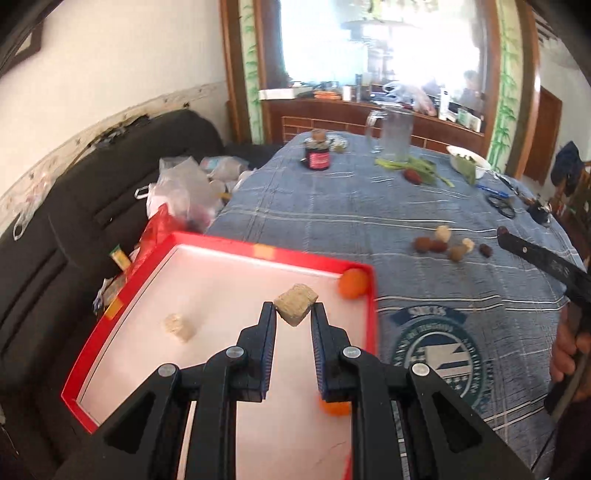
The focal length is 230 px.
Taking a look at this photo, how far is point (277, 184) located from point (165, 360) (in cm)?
35.3

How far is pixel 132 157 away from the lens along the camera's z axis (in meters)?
0.769

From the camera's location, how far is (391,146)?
0.473m

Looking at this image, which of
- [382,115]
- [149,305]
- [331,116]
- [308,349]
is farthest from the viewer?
[331,116]

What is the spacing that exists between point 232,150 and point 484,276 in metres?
1.341

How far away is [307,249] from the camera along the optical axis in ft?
0.989

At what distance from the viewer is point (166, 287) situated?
24.0 centimetres

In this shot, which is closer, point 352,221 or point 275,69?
point 352,221

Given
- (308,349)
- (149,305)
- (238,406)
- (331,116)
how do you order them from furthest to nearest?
1. (331,116)
2. (149,305)
3. (308,349)
4. (238,406)

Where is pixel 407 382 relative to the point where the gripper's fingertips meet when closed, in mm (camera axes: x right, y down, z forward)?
(39, 10, -70)

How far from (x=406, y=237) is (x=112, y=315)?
39.5 cm

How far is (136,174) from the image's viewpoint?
79.4cm

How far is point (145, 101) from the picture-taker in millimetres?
863

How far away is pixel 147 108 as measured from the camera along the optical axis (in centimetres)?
89.7

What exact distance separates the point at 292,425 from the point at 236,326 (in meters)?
0.108

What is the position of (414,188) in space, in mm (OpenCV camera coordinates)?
(251, -127, 411)

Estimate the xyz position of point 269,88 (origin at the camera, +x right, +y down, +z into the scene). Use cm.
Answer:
(-13.5, -93.1, 106.8)

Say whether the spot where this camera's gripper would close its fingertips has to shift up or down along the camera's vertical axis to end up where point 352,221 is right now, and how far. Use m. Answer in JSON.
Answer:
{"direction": "up", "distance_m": 0.078}

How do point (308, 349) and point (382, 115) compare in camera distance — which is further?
point (382, 115)

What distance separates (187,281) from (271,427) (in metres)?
0.185

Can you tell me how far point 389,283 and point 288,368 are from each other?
0.153 m

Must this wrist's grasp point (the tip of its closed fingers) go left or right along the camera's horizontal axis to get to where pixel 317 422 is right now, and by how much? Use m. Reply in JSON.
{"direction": "right", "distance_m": 0.019}

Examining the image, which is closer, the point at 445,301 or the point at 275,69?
the point at 445,301

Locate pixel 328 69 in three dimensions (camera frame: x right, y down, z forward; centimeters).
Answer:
(20.6, -103.9, 100.3)

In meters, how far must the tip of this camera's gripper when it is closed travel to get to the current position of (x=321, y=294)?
0.115

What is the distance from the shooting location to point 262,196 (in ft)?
1.290

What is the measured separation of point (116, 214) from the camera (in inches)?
28.66
